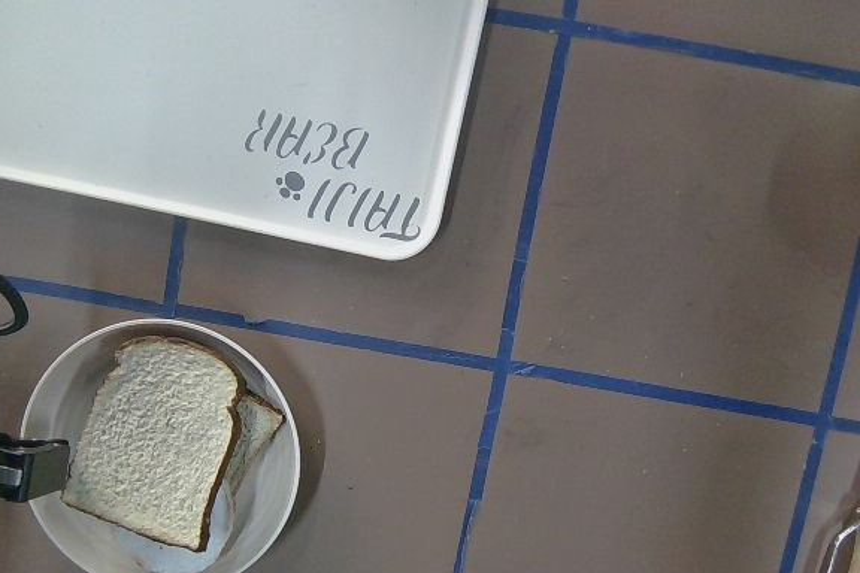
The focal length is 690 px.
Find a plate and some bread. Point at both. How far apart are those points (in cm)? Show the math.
Plate: pixel (61, 399), depth ≈ 49.8 cm
Bread: pixel (159, 440), depth ≈ 47.9 cm
Gap in the image plane ≈ 8.2 cm
Depth gap = 49.8 − 47.9 = 1.9 cm
Distance = √(gap in the image plane² + depth gap²) = √(8.2² + 1.9²) = 8.4 cm
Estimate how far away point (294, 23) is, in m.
0.477
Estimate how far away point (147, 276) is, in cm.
50.0
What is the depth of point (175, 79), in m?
0.483
